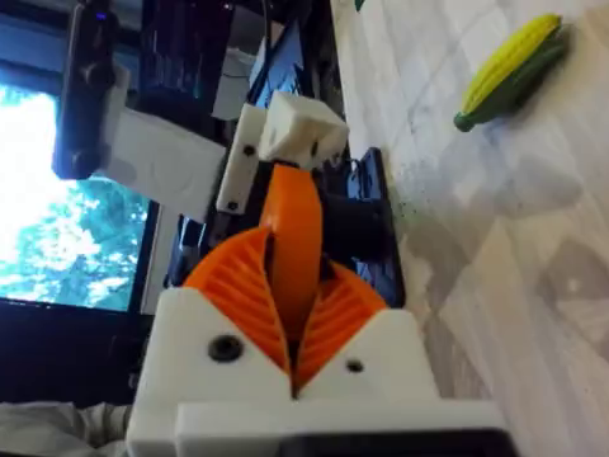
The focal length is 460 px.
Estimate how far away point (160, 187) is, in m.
0.34
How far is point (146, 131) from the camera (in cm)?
32.9
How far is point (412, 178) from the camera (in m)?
0.45
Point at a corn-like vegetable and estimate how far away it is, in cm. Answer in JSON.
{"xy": [534, 48], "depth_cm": 29.9}
